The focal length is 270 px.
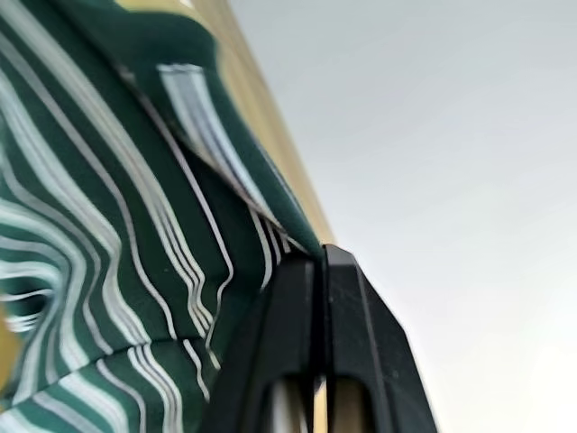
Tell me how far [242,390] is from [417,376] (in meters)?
0.035

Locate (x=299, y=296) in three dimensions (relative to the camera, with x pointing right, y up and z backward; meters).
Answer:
(0.001, -0.015, -0.065)

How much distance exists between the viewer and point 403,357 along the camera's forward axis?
57 mm

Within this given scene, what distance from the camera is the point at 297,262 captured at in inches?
2.92

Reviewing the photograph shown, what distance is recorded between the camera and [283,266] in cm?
7.2

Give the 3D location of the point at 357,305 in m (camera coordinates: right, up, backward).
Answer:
(0.015, -0.017, -0.063)

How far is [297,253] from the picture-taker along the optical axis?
0.245 ft

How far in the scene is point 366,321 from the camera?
61mm

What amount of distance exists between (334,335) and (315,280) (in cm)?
1.5

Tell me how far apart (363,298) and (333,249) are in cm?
1.8

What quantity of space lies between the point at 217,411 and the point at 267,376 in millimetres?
11

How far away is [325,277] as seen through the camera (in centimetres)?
7.1

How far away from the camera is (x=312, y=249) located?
0.079 metres

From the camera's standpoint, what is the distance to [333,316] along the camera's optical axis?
61 mm

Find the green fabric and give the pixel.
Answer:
(108, 235)
